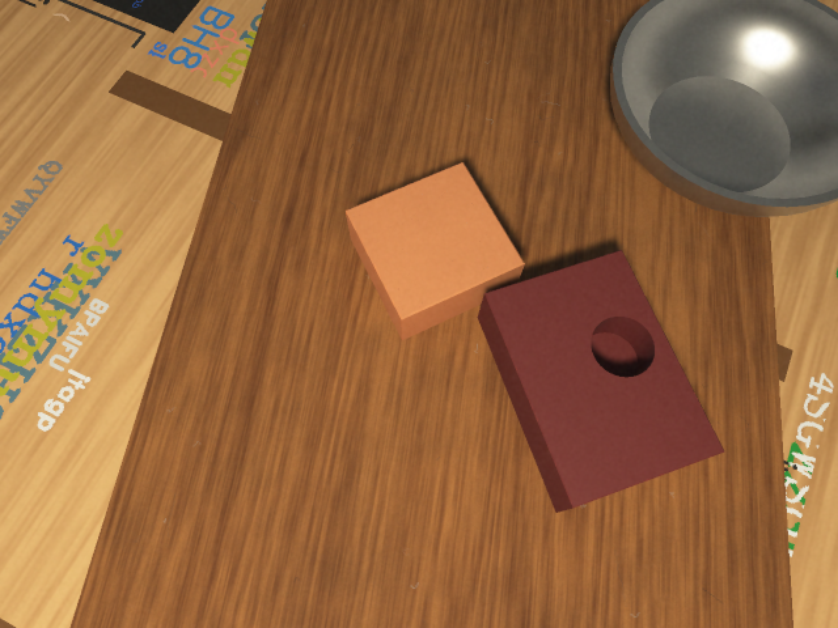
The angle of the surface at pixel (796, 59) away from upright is 41 deg.
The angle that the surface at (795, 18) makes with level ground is 73 deg.
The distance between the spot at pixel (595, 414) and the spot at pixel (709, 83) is 21.5 centimetres.
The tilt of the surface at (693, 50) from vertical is 49 deg.
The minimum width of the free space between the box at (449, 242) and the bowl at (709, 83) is 7.5 centimetres.
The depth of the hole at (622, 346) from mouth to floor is 2.2 centimetres.
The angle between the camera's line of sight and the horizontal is 69 deg.
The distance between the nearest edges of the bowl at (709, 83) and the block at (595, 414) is 4.2 centimetres.
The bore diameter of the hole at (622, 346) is 2.7 centimetres.
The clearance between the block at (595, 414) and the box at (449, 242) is 0.5 centimetres.
